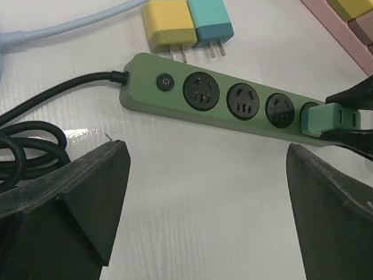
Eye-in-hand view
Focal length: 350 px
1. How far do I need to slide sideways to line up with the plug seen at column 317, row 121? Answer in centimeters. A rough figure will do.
10 centimeters to the right or so.
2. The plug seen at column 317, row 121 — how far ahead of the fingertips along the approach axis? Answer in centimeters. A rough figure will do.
13 centimeters forward.
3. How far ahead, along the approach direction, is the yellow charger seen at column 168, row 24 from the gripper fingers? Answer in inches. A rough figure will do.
7 inches forward.
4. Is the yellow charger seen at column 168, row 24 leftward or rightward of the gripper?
left
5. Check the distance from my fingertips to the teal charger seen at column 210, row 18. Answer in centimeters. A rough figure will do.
The teal charger seen at column 210, row 18 is 22 centimeters away.
